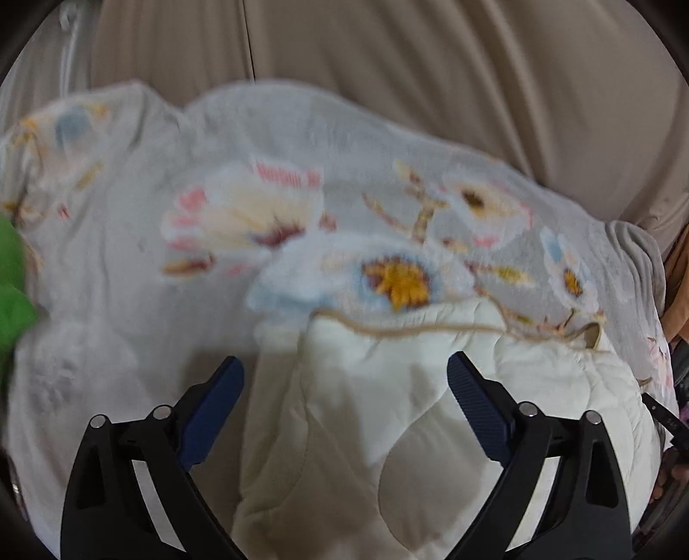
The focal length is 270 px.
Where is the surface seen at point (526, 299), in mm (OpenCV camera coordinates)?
(228, 23, 272)

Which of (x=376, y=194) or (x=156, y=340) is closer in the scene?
(x=156, y=340)

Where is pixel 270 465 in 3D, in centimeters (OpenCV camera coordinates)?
(-4.2, 10.7, 12.3)

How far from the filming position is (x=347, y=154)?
14.28 inches

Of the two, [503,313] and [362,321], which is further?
[503,313]

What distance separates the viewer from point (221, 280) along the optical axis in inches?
8.17

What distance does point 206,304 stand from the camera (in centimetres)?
19.0

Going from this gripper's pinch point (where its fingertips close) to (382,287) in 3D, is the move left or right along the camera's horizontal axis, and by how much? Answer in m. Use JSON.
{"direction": "right", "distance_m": 0.036}

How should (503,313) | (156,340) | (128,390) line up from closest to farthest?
(128,390), (156,340), (503,313)

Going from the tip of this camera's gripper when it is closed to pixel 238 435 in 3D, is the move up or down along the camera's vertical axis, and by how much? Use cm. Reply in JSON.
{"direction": "down", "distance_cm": 6.0}

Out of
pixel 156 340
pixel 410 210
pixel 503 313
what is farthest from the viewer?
pixel 410 210

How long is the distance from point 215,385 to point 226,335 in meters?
0.100

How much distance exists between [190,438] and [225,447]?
0.086 meters

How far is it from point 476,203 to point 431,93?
218 millimetres

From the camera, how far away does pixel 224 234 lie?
0.242 m

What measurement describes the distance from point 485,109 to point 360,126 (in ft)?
0.763

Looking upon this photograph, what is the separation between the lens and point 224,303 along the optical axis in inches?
7.66

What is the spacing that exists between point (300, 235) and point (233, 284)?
89 mm

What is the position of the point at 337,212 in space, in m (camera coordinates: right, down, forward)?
(-0.006, -0.075, 0.289)

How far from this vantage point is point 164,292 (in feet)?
0.616

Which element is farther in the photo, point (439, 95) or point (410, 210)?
point (439, 95)

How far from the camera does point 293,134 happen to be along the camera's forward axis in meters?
0.338

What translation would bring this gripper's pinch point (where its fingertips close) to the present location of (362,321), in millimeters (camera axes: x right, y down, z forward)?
(16, -2, 81)

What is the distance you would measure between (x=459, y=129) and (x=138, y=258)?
533mm

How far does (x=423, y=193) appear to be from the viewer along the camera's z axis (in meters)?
0.330

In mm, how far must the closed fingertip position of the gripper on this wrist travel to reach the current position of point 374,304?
99

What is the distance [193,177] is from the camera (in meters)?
0.275
